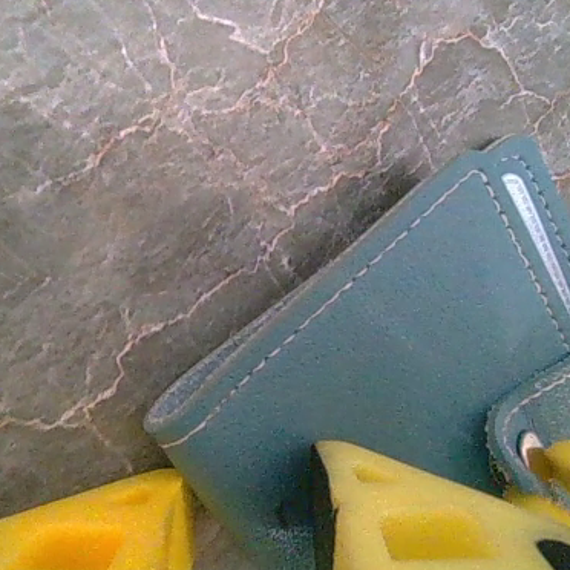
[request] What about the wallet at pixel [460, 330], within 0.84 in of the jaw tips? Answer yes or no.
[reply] no
